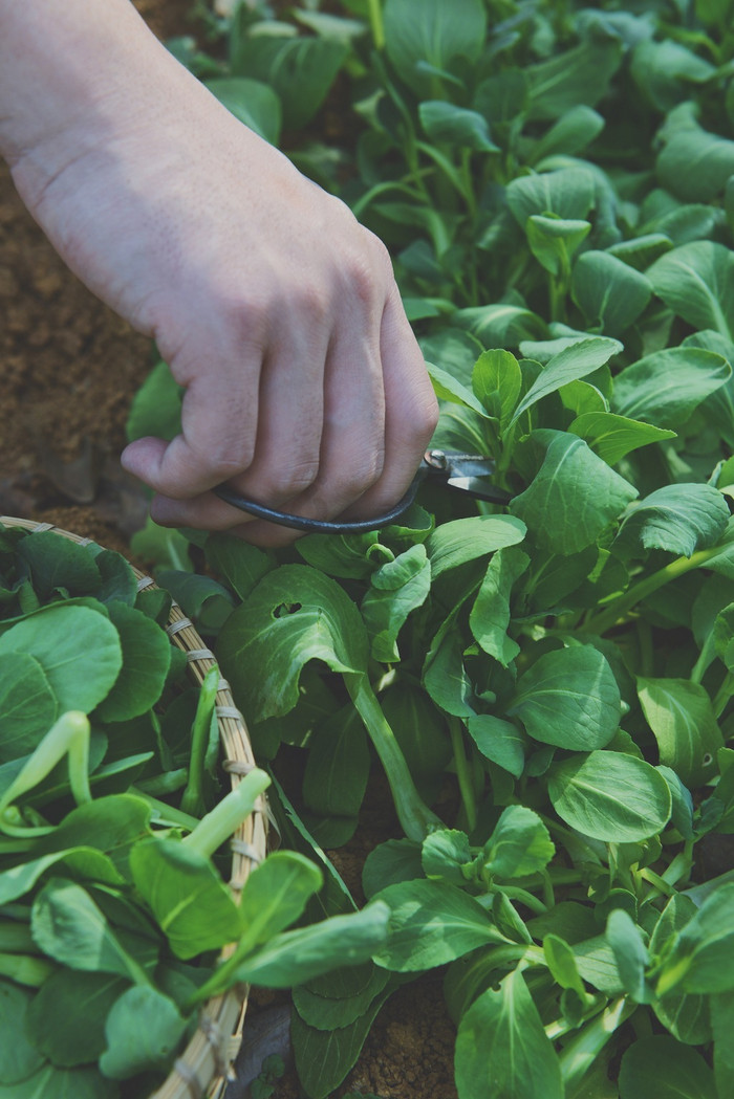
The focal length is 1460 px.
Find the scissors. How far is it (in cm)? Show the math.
Pixel: (428, 469)
Edges: (219, 498), (492, 476)
Apparent size = √((492 - 219)² + (498 - 476)²) = 274 px
True size ≈ 13.0 cm
Depth = focal length × true size / apparent size = 1460 × 13.0 / 274 = 69.3 cm
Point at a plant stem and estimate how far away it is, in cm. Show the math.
Pixel: (392, 760)
Edges: (352, 672), (425, 836)
Apparent size = √((425 - 352)² + (836 - 672)²) = 180 px
True size ≈ 8.3 cm
Depth = focal length × true size / apparent size = 1460 × 8.3 / 180 = 67.3 cm
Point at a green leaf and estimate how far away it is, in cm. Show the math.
Pixel: (317, 948)
Edges: (237, 979), (386, 922)
Apparent size = √((386 - 237)² + (979 - 922)²) = 160 px
True size ≈ 5.9 cm
Depth = focal length × true size / apparent size = 1460 × 5.9 / 160 = 53.8 cm
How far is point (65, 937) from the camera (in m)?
0.543
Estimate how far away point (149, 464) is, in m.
0.633
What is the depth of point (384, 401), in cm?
63.2
